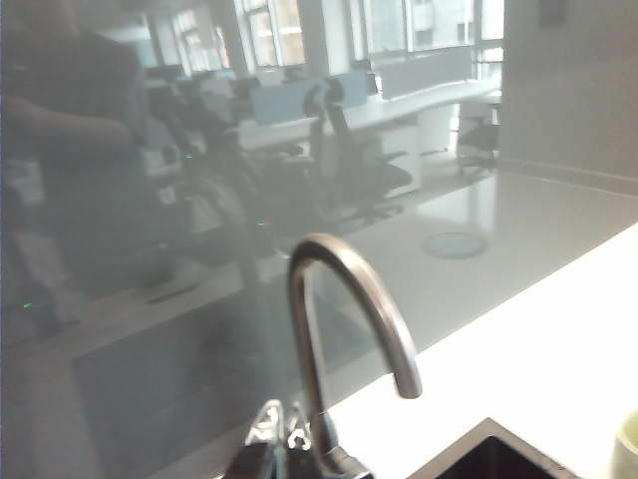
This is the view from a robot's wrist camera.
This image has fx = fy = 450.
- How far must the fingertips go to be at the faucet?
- 10.6 inches
